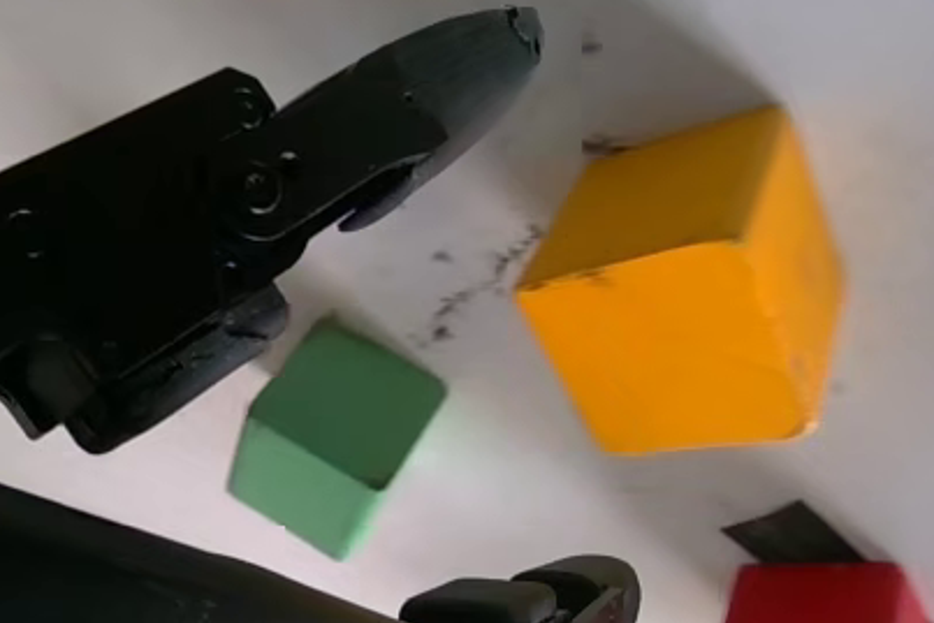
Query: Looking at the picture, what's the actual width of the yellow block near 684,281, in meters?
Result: 0.068 m or so.
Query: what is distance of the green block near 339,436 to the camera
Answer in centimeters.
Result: The camera is 26.1 cm from the green block near 339,436.
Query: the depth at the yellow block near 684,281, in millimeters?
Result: Looks like 162 mm.
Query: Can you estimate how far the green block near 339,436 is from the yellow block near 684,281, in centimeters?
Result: I get 12.2 cm.
